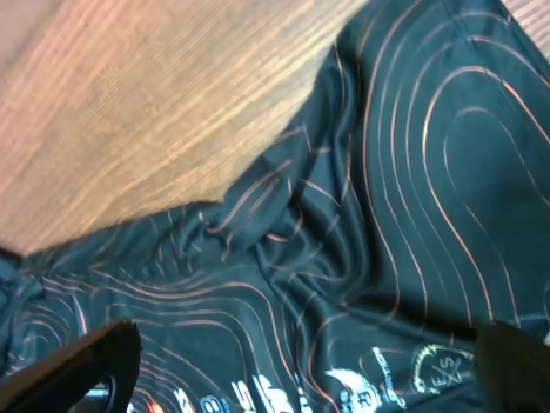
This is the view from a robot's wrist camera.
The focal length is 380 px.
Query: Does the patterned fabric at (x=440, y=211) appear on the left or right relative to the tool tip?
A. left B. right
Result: B. right
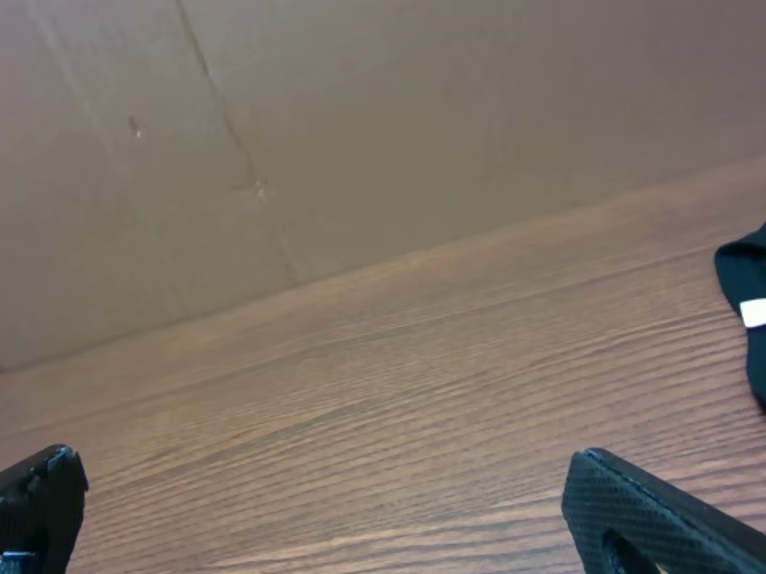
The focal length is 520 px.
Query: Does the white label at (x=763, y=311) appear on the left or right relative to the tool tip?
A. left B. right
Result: B. right
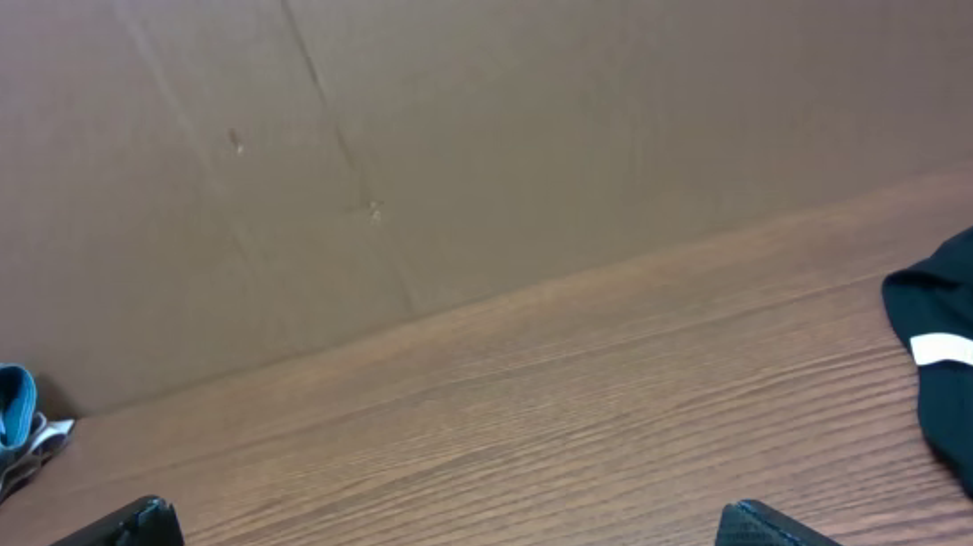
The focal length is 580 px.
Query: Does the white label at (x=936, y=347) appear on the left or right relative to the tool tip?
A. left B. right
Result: B. right
